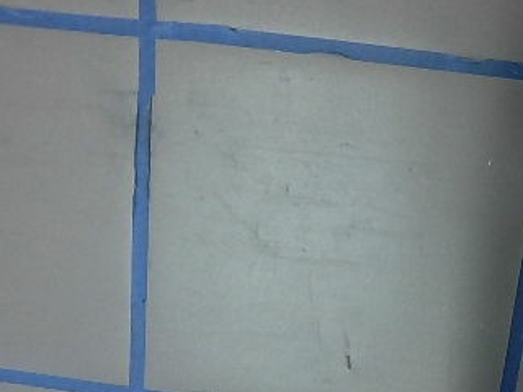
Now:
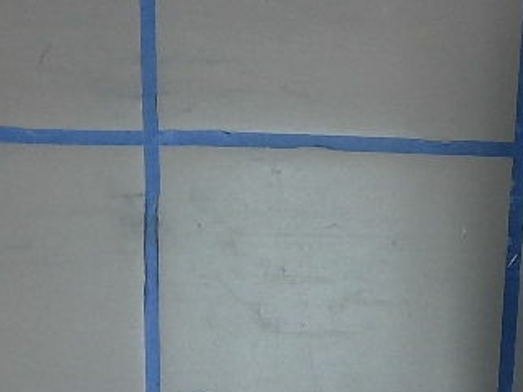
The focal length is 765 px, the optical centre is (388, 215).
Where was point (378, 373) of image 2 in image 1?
[381, 307]
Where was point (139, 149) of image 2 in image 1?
[133, 41]
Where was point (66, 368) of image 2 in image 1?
[45, 275]
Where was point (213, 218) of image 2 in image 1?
[212, 125]
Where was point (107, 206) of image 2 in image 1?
[95, 103]
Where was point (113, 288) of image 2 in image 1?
[99, 193]
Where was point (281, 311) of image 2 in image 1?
[281, 233]
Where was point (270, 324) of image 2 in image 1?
[268, 246]
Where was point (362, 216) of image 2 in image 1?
[377, 136]
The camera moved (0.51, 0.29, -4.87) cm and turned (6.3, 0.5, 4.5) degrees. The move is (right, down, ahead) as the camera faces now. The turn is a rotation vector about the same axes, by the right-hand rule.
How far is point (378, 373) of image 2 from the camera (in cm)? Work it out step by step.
Same point in image 1: (381, 307)
Lens distortion: small
With the camera's turn undone = (381, 307) rotated by (-6.3, -0.5, -4.5) degrees = (385, 394)
Disparity in y = 394 − 373 = 21 px
Pixels from centre = 394 − 215 = 179 px
Depth = (focal length × move down − pixels from centre × move ahead) / disparity = (765 × 0.29 − 179 × (-4.87)) / 21 = (221.85 − (-871.73)) / 21 = 1093.58 / 21 = 52.1 cm
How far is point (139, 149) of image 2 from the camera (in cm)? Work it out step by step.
Same point in image 1: (133, 41)
Lens distortion: small
With the camera's turn undone = (133, 41) rotated by (-6.3, -0.5, -4.5) degrees = (121, 148)
Disparity in x = 121 − 139 = -18 px
Pixels from centre = 121 − 388 = -267 px
Depth = (focal length × move right − pixels from centre × move ahead) / disparity = (765 × 0.51 − (-267) × (-4.87)) / (-18) = (390.15 − 1300.29) / (-18) = -910.14 / (-18) = 50.6 cm
